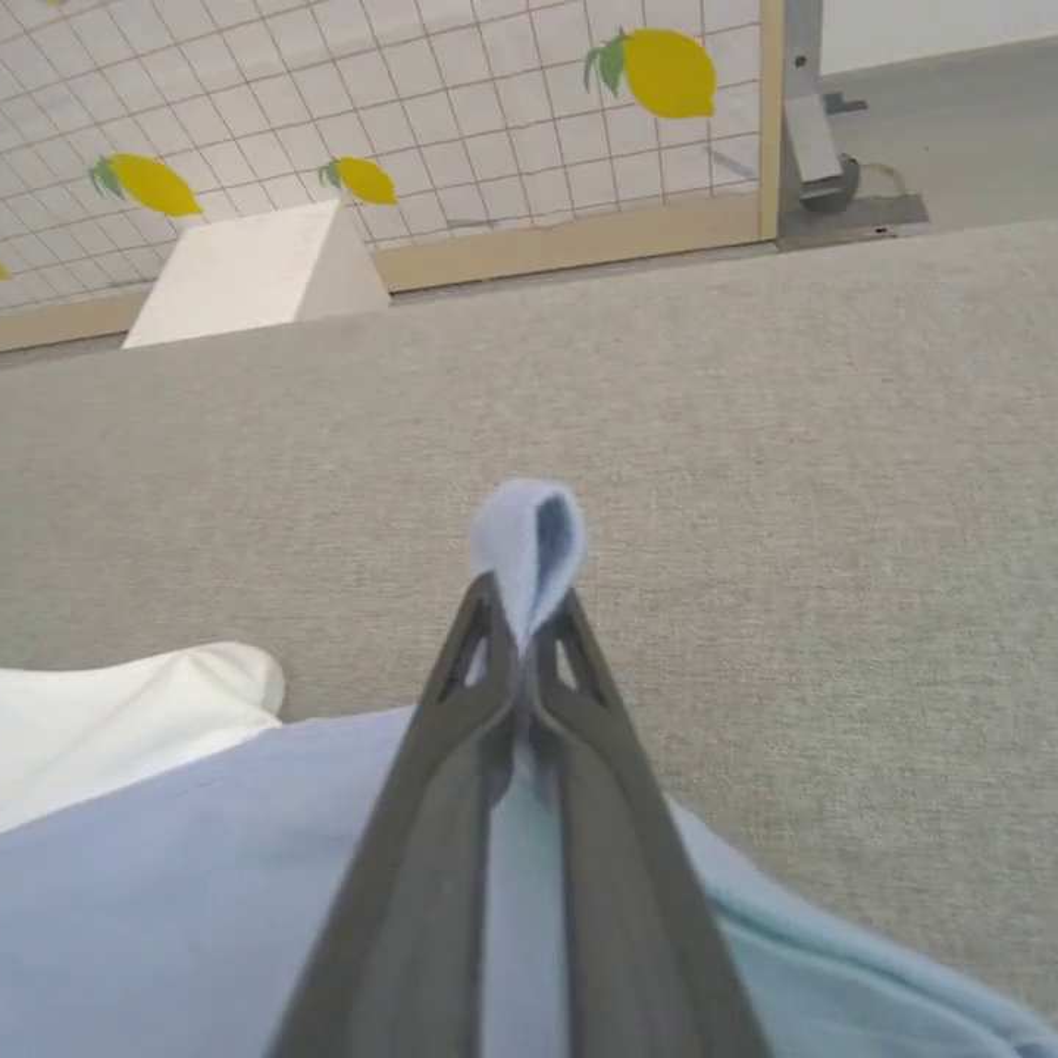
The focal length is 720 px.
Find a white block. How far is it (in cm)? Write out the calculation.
Position in the image: (257, 272)
Endpoints: (154, 284), (369, 252)
Size in pixels = √((369 − 154)² + (284 − 252)²) = 217 px
Real size ≈ 25.0 cm
Depth = focal length × real size / size in pixels = 720 × 25.0 / 217 = 82.9 cm
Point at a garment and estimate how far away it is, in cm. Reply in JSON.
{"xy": [68, 925], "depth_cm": 18.1}
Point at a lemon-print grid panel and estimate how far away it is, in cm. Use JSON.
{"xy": [288, 102], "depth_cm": 72.1}
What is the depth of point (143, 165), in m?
0.803
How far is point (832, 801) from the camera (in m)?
0.169
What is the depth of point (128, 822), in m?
0.192
